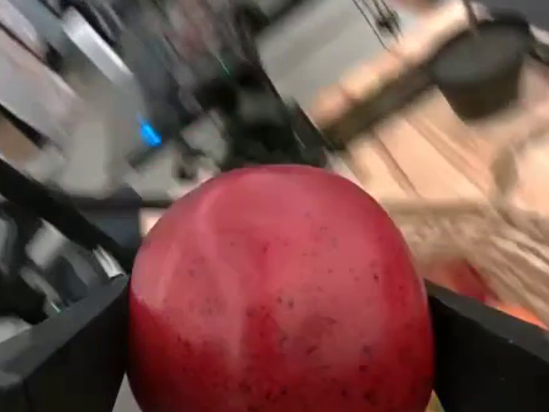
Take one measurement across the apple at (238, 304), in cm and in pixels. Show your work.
Physical size ≈ 6.5 cm
Edges: (130, 304), (427, 304)
Size in the image = 427 − 130 = 297 px
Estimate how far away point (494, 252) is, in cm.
38.4
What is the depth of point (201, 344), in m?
0.076
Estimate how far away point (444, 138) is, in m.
0.587
